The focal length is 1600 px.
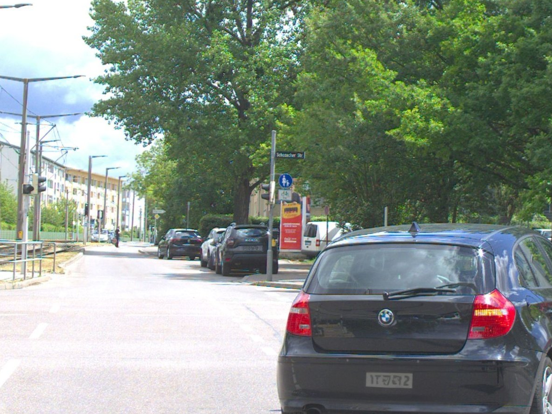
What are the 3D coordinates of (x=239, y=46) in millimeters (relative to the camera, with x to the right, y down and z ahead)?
(-1814, -7924, 79990)

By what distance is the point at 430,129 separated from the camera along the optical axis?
42.8 metres

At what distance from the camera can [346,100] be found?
1960 inches

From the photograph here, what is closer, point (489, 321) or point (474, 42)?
point (489, 321)

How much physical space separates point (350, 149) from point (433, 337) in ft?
124

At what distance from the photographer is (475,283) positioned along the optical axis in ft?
32.8

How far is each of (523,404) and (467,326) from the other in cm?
56

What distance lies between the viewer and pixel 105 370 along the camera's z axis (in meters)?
15.3

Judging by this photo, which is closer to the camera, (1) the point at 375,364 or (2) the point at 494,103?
(1) the point at 375,364

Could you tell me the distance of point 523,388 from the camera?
937cm

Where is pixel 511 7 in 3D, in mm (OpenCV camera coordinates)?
(6742, -5700, 46285)

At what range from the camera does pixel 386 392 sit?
371 inches

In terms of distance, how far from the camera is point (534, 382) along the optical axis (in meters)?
9.42

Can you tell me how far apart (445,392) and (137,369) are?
656 cm

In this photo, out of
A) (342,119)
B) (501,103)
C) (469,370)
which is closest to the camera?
(469,370)

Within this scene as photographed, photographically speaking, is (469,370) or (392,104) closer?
(469,370)

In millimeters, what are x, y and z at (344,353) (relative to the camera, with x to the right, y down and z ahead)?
(410, 868, 9558)

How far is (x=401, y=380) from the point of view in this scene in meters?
9.46

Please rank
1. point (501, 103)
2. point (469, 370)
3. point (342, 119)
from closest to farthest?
point (469, 370), point (501, 103), point (342, 119)

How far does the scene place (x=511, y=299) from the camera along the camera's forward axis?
9.54 metres

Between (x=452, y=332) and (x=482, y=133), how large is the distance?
109 feet

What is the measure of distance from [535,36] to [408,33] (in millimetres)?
4841

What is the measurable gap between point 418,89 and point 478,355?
113 ft
